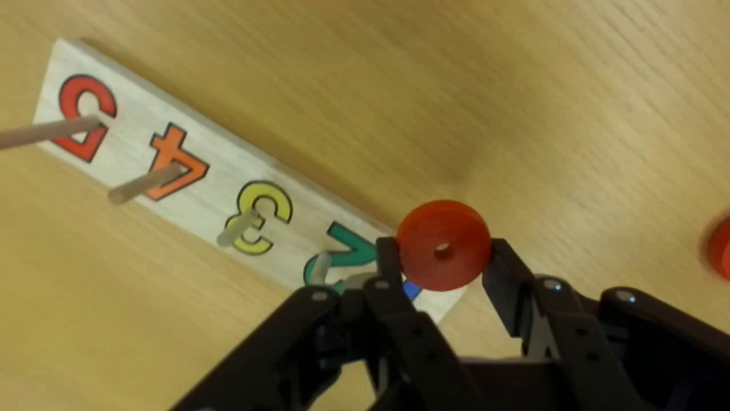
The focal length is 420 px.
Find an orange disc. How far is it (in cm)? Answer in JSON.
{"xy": [442, 237], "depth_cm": 15.2}
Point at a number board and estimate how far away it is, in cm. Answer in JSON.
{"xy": [155, 133], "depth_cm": 19.0}
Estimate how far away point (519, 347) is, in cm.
22.7
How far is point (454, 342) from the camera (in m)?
0.230
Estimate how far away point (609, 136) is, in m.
0.181
